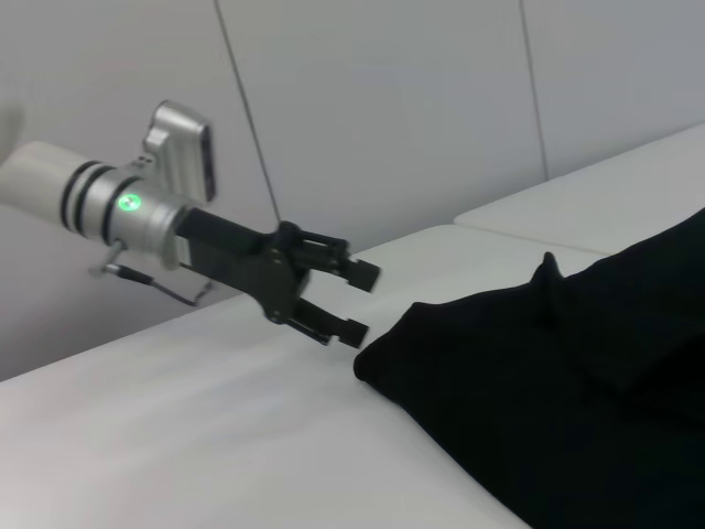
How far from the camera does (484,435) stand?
1.272 feet

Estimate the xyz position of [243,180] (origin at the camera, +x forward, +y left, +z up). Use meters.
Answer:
(0.804, 0.139, 0.104)

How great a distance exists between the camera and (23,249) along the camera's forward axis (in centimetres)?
73.3

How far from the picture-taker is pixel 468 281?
0.637 m

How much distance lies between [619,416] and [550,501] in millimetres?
81

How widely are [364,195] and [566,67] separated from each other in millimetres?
341

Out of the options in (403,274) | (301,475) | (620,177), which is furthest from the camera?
(620,177)

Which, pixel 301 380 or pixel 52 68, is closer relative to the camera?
pixel 301 380

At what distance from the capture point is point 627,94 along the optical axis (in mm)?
977

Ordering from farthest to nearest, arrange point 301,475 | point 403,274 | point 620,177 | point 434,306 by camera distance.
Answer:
point 620,177
point 403,274
point 434,306
point 301,475

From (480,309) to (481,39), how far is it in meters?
0.470

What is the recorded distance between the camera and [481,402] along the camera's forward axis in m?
0.420

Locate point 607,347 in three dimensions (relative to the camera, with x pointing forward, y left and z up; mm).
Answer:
(453, -167, -55)

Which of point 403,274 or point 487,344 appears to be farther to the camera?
point 403,274

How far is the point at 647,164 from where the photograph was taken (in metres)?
0.898

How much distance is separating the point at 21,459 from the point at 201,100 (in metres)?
0.429

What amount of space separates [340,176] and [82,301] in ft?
1.118

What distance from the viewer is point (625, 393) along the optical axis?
0.396m

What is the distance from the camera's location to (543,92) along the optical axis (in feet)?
3.038

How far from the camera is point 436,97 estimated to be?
87.0 cm

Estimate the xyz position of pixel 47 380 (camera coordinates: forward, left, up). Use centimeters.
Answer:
(64.5, 29.8, -11.0)

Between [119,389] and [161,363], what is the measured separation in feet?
0.160

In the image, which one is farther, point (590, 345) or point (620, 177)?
point (620, 177)
